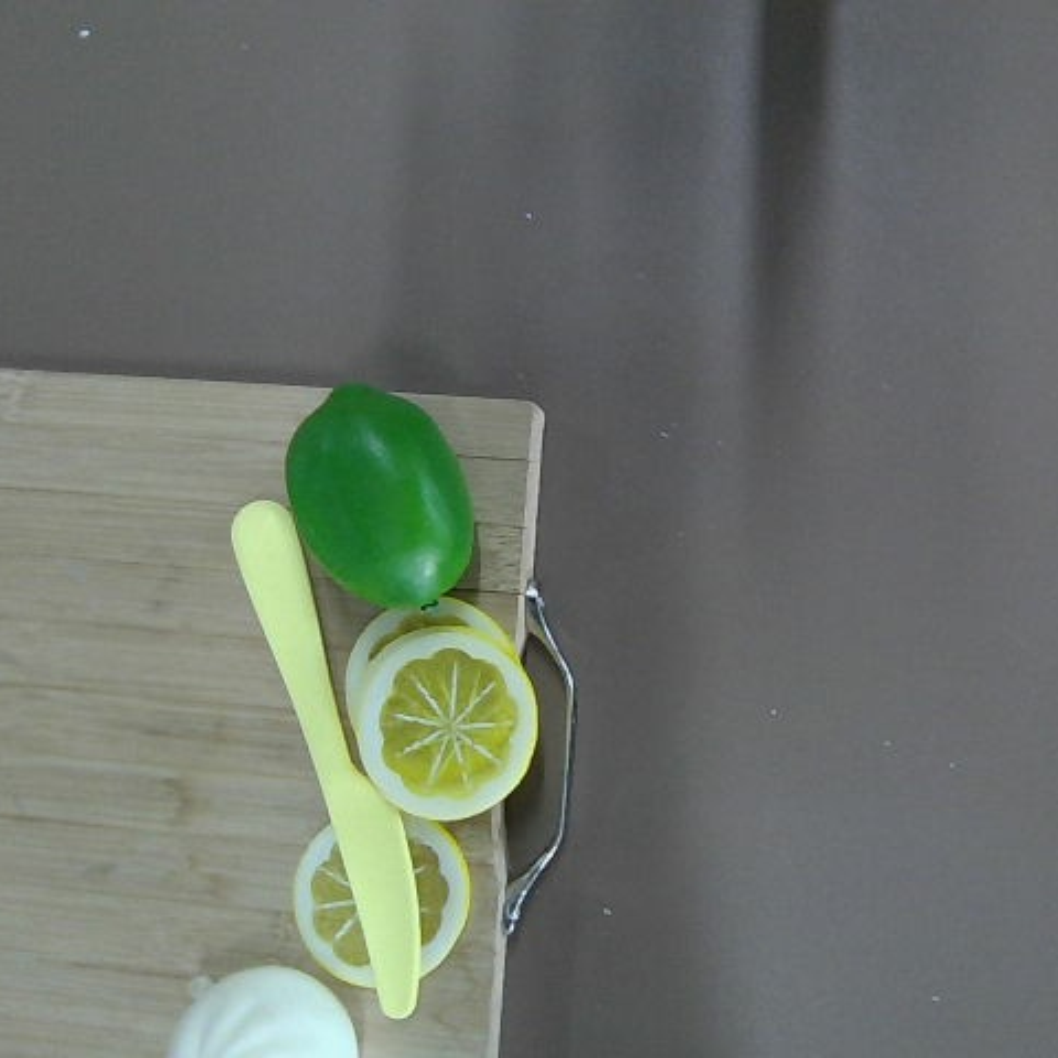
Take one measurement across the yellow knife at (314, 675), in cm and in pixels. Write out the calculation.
True span ≈ 16.8 cm
Endpoints: (259, 503), (418, 995)
Span in the image = √((418 − 259)² + (995 − 503)²) = 517 px
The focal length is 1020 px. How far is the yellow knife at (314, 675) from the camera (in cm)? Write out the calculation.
Depth = focal length × true span / span in the image = 1020 × 16.8 / 517 = 33.1 cm
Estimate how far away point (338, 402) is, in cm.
30.7
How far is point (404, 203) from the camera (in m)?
0.363
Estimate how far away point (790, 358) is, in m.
0.351
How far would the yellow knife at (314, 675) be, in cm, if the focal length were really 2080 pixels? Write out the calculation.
Depth = focal length × true span / span in the image = 2080 × 16.8 / 517 = 67.6 cm
